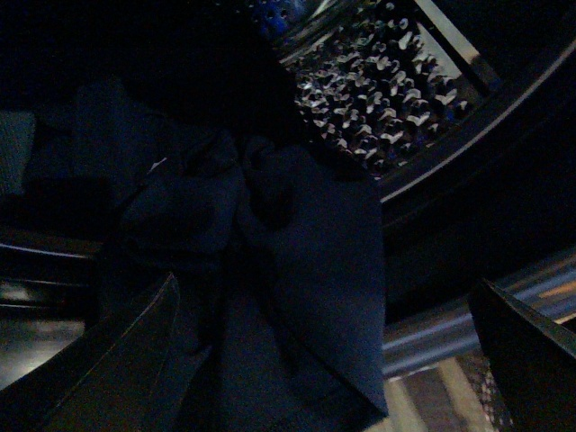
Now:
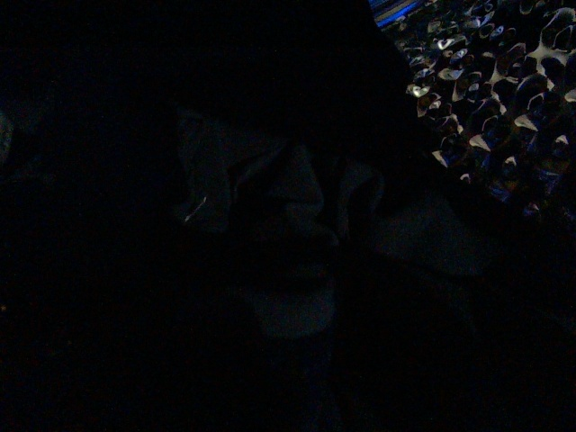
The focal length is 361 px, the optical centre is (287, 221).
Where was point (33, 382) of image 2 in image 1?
on the gripper
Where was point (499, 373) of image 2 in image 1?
on the gripper
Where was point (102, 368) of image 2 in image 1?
on the gripper
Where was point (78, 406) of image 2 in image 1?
on the gripper
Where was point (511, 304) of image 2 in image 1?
on the gripper
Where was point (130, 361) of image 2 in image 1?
on the gripper
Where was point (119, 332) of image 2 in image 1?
on the gripper
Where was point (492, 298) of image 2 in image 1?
on the gripper
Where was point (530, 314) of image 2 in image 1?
on the gripper
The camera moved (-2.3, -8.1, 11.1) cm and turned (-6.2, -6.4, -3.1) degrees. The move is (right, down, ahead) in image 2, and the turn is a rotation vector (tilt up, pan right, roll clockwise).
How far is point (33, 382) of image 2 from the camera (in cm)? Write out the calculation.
In image 1: it moves with the camera, so can't triangulate
Depth ~ 6.1 cm
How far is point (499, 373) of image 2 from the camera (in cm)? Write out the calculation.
In image 1: it moves with the camera, so can't triangulate
Depth ~ 8.4 cm
